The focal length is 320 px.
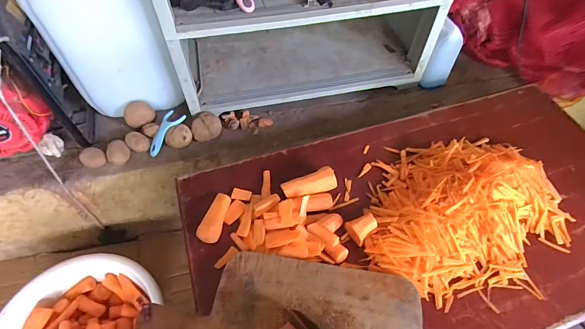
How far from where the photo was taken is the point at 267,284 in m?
0.481

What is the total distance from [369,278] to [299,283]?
0.108 m

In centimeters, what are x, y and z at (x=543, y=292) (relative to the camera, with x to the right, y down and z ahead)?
(39.2, 20.0, 50.4)

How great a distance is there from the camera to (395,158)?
0.646m

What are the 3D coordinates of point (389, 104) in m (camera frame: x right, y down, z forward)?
(0.257, -0.159, 0.860)

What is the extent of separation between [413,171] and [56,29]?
0.738 metres

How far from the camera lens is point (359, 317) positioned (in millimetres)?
456

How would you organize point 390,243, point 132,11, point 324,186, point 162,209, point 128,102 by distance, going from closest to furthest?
point 390,243, point 324,186, point 132,11, point 128,102, point 162,209

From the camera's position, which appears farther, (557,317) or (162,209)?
(162,209)

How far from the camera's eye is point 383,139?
669 millimetres

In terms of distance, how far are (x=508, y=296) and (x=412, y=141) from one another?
1.058 feet

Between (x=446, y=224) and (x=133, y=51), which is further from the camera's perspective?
(x=133, y=51)

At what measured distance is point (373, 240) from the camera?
0.536 metres

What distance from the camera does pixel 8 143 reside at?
68.7 centimetres

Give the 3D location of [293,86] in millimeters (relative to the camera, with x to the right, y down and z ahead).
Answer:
(2, -205, 846)

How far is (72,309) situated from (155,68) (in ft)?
2.016

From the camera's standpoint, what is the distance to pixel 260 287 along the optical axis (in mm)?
477

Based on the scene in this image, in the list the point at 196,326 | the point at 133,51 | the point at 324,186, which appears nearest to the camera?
the point at 196,326

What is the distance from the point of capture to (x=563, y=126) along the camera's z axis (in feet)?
2.328

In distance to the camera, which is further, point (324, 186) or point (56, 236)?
point (56, 236)

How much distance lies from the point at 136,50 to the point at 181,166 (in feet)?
0.890

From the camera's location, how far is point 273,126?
2.615ft

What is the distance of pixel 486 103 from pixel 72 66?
93.3 centimetres
